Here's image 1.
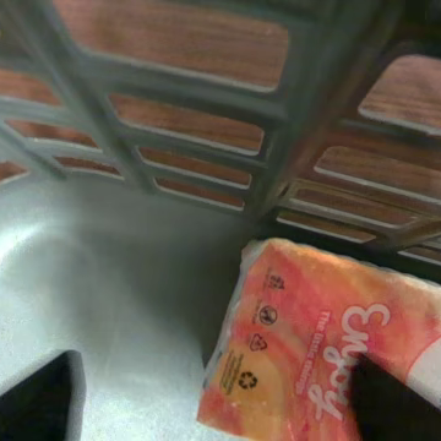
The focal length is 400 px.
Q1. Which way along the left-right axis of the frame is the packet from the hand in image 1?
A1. right

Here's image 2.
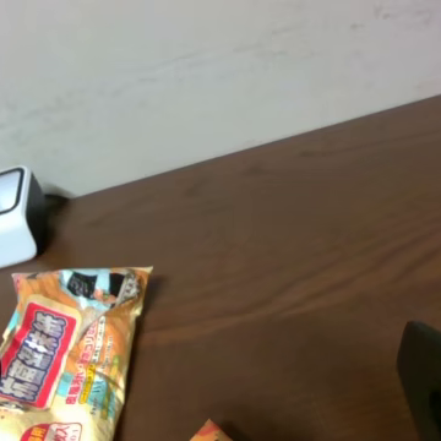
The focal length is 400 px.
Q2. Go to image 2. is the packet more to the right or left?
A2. left

